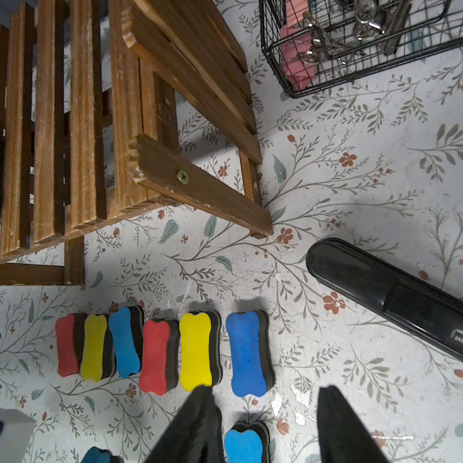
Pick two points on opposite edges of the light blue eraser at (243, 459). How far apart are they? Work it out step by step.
Physical span: about 3.8 cm
Edge pixels: (228, 461), (269, 456)
Span in pixels = sqrt((269 - 228)^2 + (461 - 456)^2) = 41 px
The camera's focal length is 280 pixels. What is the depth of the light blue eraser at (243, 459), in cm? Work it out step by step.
Distance from the camera = focal length * physical span / span in pixels = 280 * 3.8 / 41 = 26.0 cm
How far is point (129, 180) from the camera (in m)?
0.162
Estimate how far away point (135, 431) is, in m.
0.317
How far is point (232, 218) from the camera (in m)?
0.212
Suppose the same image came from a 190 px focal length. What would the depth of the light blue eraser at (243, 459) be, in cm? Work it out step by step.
Distance from the camera = focal length * physical span / span in pixels = 190 * 3.8 / 41 = 17.6 cm
